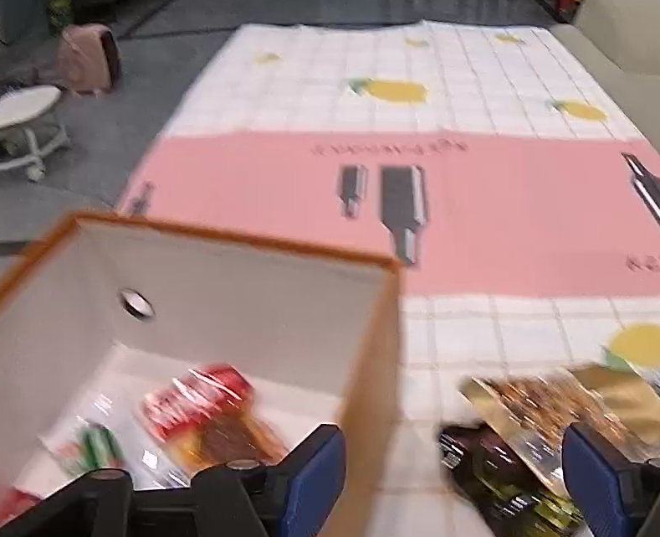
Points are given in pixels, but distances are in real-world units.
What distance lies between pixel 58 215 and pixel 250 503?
54.29 inches

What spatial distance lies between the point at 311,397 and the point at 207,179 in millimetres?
304

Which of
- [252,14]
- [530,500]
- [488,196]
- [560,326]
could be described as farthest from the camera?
[252,14]

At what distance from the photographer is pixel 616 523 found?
8.9cm

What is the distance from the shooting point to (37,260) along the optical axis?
0.321 m

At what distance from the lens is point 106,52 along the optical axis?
6.114 ft

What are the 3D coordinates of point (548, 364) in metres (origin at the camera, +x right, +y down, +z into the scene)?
(0.140, 0.062, 0.382)

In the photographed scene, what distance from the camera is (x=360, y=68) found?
2.725ft

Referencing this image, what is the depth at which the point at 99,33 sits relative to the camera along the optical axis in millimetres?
1827

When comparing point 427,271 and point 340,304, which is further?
point 427,271

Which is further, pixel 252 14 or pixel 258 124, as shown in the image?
pixel 252 14

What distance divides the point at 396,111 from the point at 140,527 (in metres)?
0.659

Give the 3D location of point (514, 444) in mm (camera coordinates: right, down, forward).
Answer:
(90, 88, 292)

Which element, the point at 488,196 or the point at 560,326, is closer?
the point at 560,326

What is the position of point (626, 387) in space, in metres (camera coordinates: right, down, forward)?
(0.172, 0.070, 0.331)

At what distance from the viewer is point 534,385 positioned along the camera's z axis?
31.4cm

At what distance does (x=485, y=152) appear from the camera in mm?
618

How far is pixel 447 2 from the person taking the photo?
9.322ft

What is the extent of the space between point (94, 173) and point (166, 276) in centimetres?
125.1

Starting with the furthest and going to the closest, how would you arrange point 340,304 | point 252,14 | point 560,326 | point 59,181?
1. point 252,14
2. point 59,181
3. point 560,326
4. point 340,304

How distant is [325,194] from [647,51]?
69.0 cm

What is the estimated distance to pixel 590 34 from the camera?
103.5cm

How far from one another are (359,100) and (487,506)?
21.57 inches
